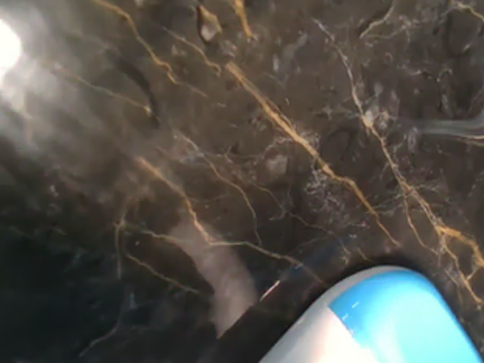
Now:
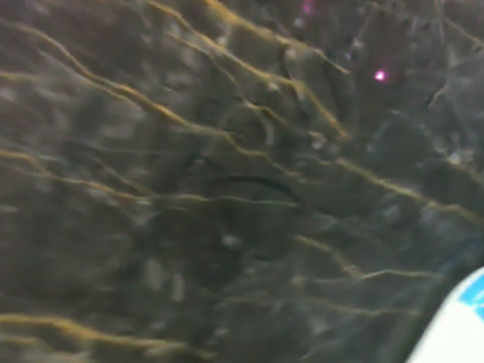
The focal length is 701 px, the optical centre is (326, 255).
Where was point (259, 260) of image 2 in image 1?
[71, 180]
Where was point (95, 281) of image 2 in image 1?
out of view
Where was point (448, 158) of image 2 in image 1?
[362, 114]
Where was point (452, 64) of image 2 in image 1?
out of view
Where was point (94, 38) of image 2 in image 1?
out of view
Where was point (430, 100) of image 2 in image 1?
[363, 28]
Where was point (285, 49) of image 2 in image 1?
out of view
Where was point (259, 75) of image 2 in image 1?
out of view
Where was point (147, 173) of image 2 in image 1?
out of view
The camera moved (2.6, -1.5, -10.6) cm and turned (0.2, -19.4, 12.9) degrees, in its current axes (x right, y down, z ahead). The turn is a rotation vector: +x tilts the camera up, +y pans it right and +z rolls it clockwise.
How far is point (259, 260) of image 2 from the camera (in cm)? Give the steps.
Same point in image 1: (71, 180)
Lens distortion: small
Corrected for the turn = (71, 180) rotated by (-0.2, 19.4, -12.9) degrees = (308, 216)
Shift in x = 308 − 259 = 49 px
Pixels from centre = 308 − 326 = -18 px
Depth = (focal length × move right − pixels from centre × move ahead) ÷ shift = (701 × 2.6 − (-18) × (-10.6)) ÷ 49 = (1822.6 − 190.8) ÷ 49 = 1631.8 ÷ 49 = 33.3 cm
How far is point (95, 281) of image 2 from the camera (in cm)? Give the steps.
Same point in image 1: out of view, so can't triangulate
Depth ≈ 29.9 cm
